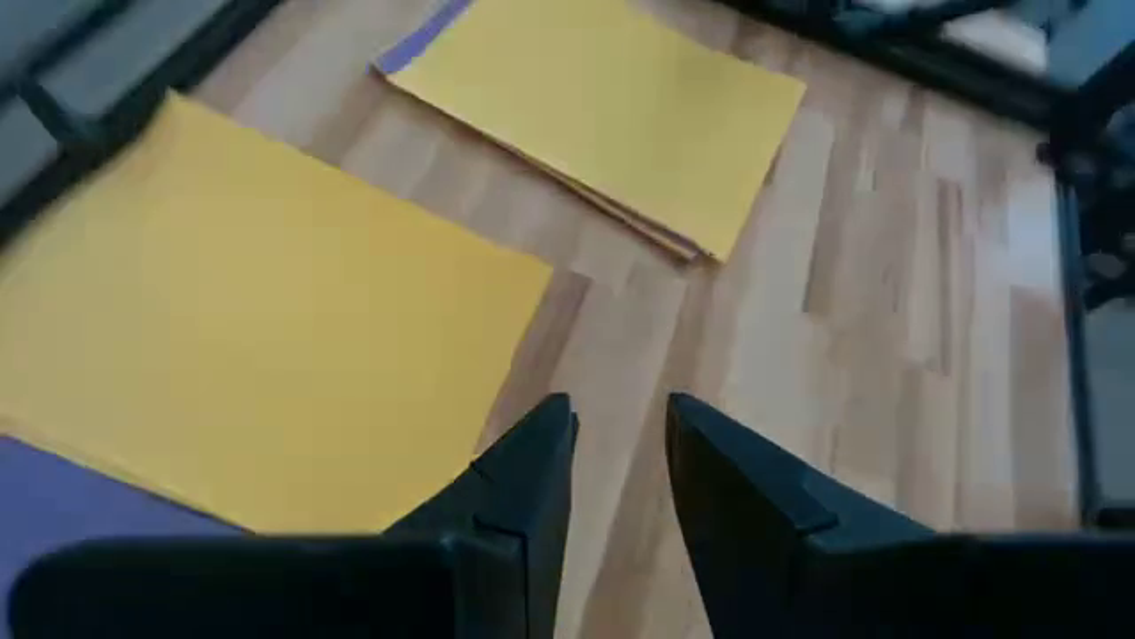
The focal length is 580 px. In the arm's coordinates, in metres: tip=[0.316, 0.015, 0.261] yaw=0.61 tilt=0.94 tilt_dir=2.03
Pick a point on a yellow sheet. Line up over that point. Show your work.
Yellow sheet: pixel (261, 325)
Going straight down, the gripper lands at: (501, 599)
Error right in the picture ≈ -0.161 m
Error up in the picture ≈ 0.149 m
Picture right, in the arm's axes = (cos(yaw), sin(yaw)) = (cos(0.61), sin(0.61)) = (0.820, 0.573)
Picture up, in the arm's axes = (-sin(yaw), cos(yaw)) = (-0.573, 0.820)
Move = error right × picture right + error up × picture up = -0.161 × (0.820, 0.573) + 0.149 × (-0.573, 0.820) = (-0.217, 0.030) m
Goal = tip + move = (0.316, 0.015) + (-0.217, 0.030) = (0.099, 0.045) m
Length of the move = √((-0.217)² + 0.030²) = 0.219 m
Lined up before the move (within 0.02 m)? 0.219 ≥ 0.02, so no
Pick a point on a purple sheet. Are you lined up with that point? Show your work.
Purple sheet: pixel (64, 504)
Going straight down, the gripper lands at: (501, 599)
Error right in the picture ≈ -0.230 m
Error up in the picture ≈ 0.038 m
Picture right, in the arm's axes = (cos(yaw), sin(yaw)) = (cos(0.61), sin(0.61)) = (0.820, 0.573)
Picture up, in the arm's axes = (-sin(yaw), cos(yaw)) = (-0.573, 0.820)
Move = error right × picture right + error up × picture up = -0.230 × (0.820, 0.573) + 0.038 × (-0.573, 0.820) = (-0.210, -0.101) m
Goal = tip + move = (0.316, 0.015) + (-0.210, -0.101) = (0.106, -0.086) m
Length of the move = √((-0.210)² + (-0.101)²) = 0.233 m
Lined up (within 0.02 m)? 0.233 ≥ 0.02, so no
